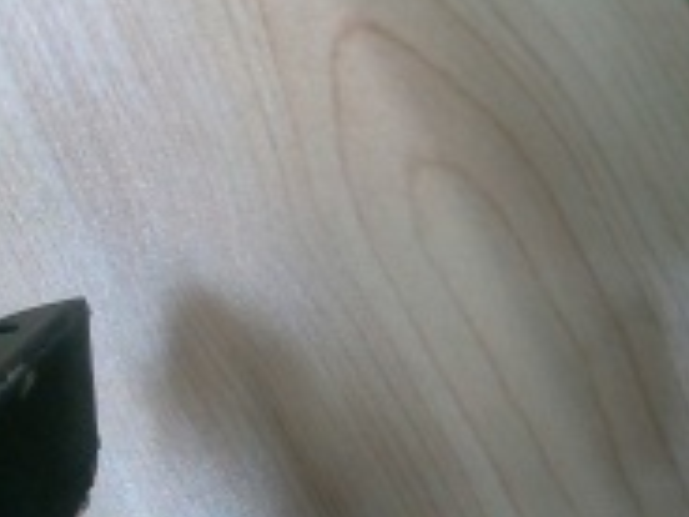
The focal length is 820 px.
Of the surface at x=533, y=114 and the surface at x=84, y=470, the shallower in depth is the surface at x=84, y=470.
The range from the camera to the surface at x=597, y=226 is 114 mm.
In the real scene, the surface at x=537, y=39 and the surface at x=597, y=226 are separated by 27 mm, point to point.
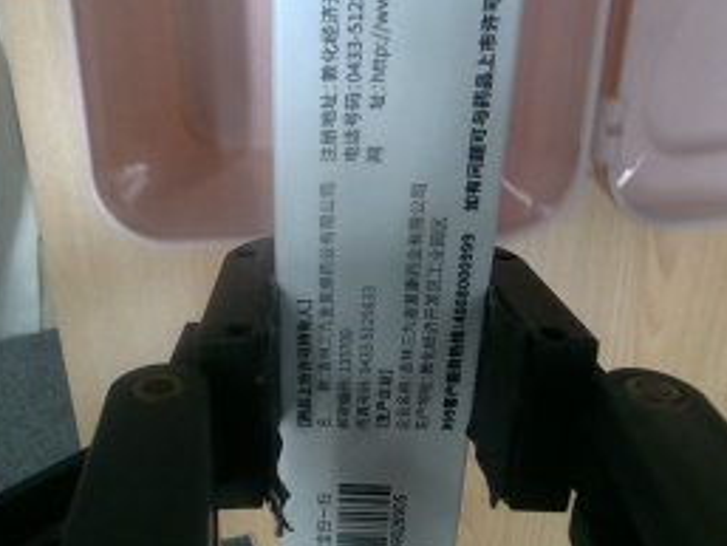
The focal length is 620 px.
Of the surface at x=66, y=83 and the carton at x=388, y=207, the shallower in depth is the carton at x=388, y=207.
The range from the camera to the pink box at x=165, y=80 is 272 mm.
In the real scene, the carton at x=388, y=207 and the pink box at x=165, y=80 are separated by 227 mm, point to point.
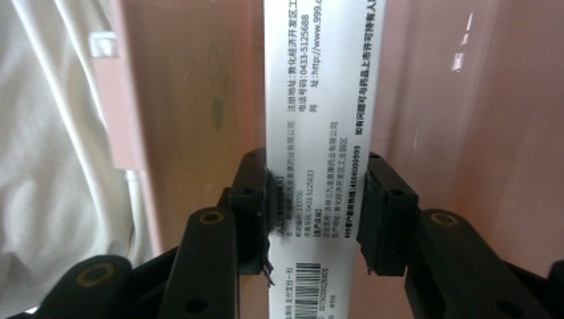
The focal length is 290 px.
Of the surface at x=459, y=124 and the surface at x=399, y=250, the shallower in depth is the surface at x=399, y=250.
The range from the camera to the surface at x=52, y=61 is 191 mm.
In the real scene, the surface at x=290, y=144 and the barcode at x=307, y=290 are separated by 56 mm, point to point.
